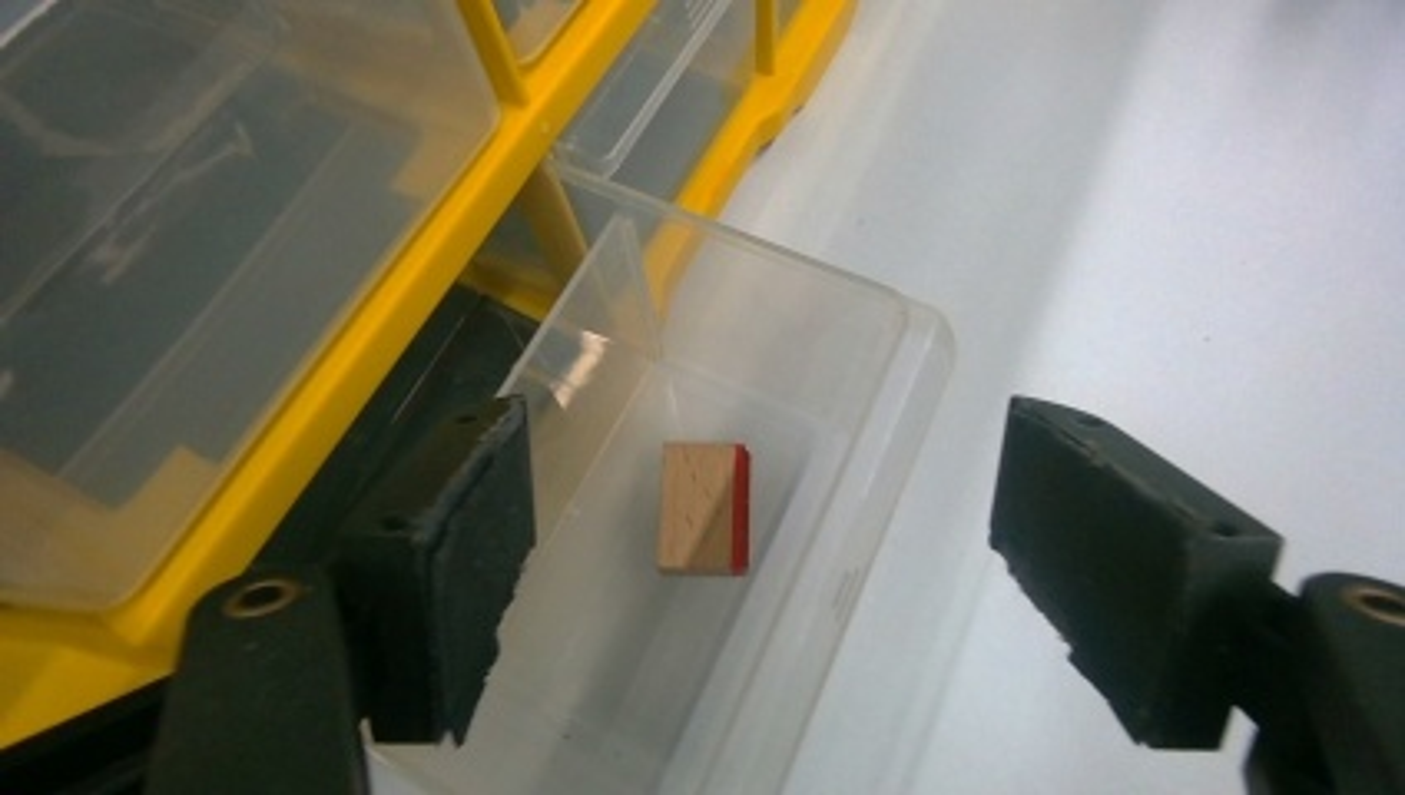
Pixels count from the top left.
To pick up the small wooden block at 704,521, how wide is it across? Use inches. The small wooden block at 704,521 measures 0.9 in across.
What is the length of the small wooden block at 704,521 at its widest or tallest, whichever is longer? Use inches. Based on the photo, the length of the small wooden block at 704,521 is estimated at 1.4 in.
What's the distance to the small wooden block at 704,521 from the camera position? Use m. The depth of the small wooden block at 704,521 is 0.197 m.
